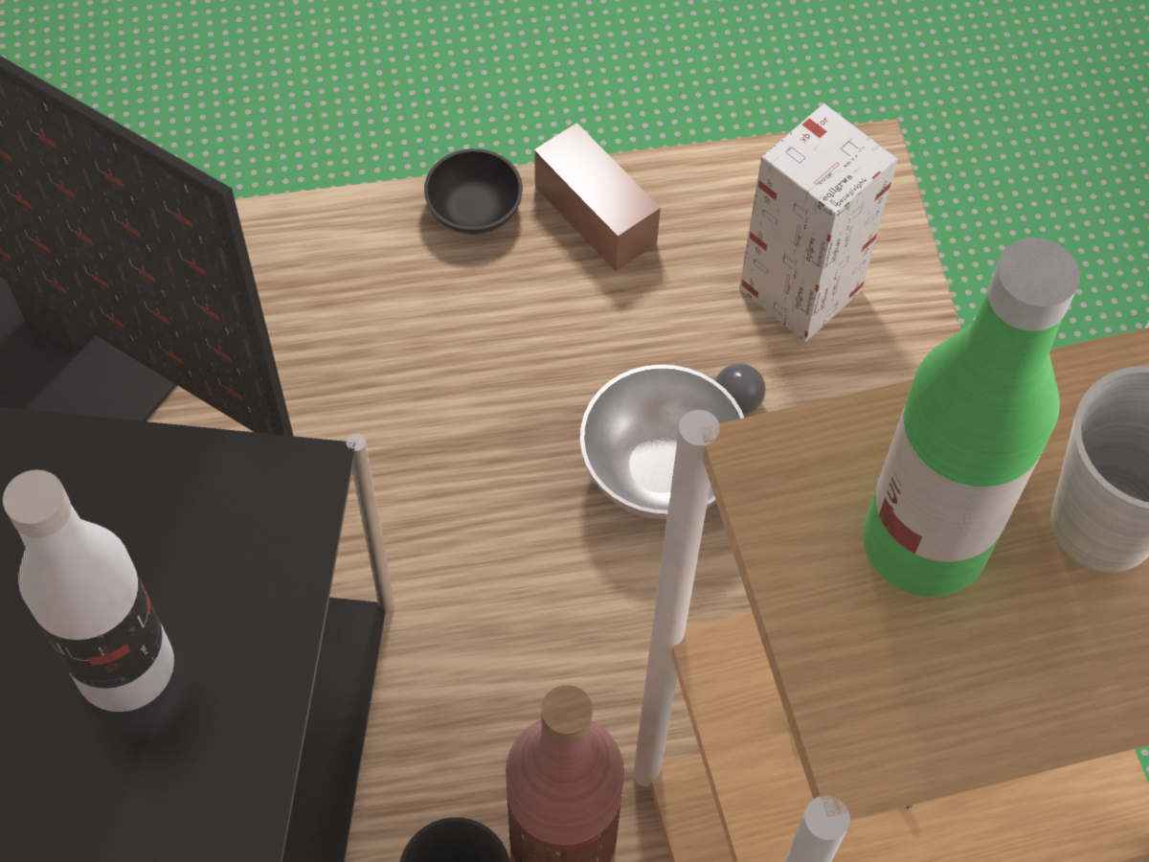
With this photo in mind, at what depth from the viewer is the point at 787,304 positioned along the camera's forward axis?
1.55m

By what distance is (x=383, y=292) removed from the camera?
5.221 ft

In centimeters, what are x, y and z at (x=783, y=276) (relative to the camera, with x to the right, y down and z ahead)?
(17.0, -12.6, 152.8)

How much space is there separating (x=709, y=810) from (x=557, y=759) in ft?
0.87

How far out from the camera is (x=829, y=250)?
4.778 ft

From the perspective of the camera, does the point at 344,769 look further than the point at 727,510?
Yes

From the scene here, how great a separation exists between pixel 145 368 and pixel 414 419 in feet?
0.74

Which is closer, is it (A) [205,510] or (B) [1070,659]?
(B) [1070,659]

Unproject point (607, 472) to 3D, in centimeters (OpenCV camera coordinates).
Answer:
(2.6, 3.3, 149.9)

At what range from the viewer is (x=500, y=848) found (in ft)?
4.15

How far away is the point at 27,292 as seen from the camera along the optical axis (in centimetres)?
146.4

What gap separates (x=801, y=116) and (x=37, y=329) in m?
1.28

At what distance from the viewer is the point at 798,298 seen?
153.4 centimetres

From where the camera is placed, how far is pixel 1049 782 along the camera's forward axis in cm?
110.8

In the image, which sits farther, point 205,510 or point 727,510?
point 205,510

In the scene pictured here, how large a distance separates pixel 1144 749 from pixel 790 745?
113.9 centimetres

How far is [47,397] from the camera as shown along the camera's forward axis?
5.011 feet
